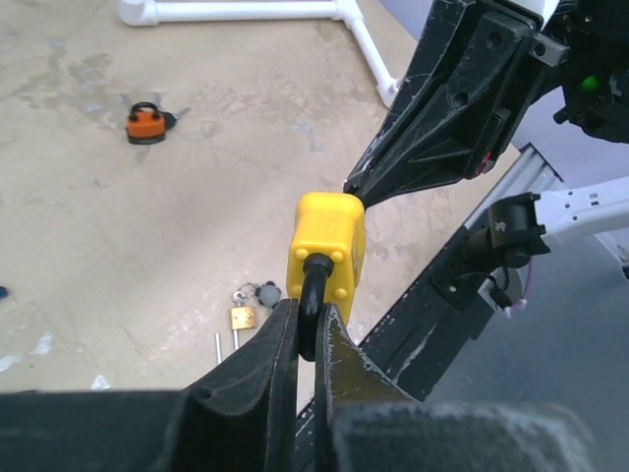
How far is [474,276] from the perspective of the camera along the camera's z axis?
2.096 feet

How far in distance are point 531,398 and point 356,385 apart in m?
0.650

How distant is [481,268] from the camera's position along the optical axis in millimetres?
621

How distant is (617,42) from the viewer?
0.840 ft

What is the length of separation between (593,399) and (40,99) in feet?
2.942

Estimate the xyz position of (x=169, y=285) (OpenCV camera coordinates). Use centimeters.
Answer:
(-17.1, 5.9, 50.5)

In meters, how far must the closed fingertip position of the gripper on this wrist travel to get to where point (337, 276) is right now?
0.016

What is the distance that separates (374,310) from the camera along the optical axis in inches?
22.91

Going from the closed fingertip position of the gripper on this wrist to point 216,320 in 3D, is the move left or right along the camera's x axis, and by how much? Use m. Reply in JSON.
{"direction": "left", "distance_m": 0.115}

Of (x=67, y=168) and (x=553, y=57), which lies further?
(x=67, y=168)

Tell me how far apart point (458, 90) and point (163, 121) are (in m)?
0.416

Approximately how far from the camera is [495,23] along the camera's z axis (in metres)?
0.205

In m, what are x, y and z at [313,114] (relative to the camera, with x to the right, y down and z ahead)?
(-0.002, -0.190, 0.665)

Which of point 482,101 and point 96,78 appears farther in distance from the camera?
point 96,78

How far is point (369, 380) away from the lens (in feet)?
0.262

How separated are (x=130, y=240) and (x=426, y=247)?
1.363ft

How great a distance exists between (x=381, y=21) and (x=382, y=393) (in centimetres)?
88.6

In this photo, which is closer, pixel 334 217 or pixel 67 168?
pixel 334 217

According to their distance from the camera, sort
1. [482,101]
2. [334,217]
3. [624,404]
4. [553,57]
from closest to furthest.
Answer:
[334,217], [553,57], [482,101], [624,404]

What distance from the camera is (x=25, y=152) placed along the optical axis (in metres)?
0.506

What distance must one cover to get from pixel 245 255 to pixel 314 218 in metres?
0.401

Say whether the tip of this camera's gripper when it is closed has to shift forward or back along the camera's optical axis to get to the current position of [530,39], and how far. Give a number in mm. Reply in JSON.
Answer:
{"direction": "forward", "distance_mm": 60}

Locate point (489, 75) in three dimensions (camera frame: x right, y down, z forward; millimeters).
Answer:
(91, -83, 214)

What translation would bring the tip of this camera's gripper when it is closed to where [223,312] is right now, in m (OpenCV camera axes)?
(-0.108, 0.067, 0.367)

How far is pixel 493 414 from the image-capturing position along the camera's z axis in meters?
0.032

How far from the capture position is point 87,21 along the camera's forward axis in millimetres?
593

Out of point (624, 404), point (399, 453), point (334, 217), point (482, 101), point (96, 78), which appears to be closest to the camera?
point (399, 453)
